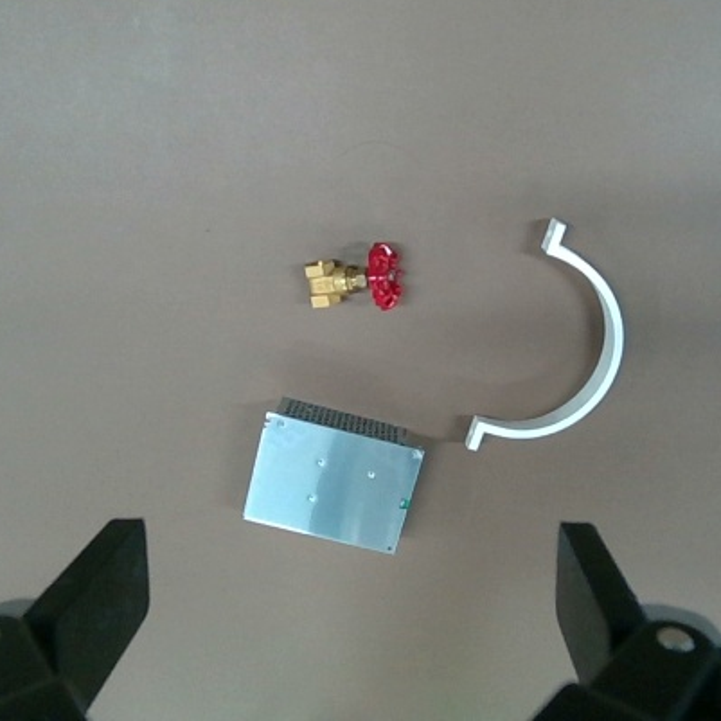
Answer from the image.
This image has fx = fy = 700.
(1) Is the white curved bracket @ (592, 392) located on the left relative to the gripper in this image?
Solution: no
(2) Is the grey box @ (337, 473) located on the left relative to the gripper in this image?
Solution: yes
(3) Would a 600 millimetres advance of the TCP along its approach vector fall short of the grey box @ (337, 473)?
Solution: no
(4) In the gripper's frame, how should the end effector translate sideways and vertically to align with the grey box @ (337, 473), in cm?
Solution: The sideways and vertical offset from the gripper's axis to the grey box @ (337, 473) is 3.8 centimetres to the left and 11.5 centimetres down.
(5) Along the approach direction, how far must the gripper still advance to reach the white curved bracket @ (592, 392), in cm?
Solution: That'd be 39.8 centimetres.
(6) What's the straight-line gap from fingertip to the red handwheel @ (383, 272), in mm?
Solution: Looks like 369 millimetres.
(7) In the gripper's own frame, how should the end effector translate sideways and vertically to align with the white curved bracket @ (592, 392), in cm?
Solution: It's 16.9 centimetres to the right and 5.1 centimetres down in the gripper's frame.
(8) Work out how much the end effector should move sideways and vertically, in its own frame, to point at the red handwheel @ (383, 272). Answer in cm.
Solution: To line the gripper up with the red handwheel @ (383, 272) in its own frame, it should move 0.1 centimetres to the right and 4.9 centimetres up.
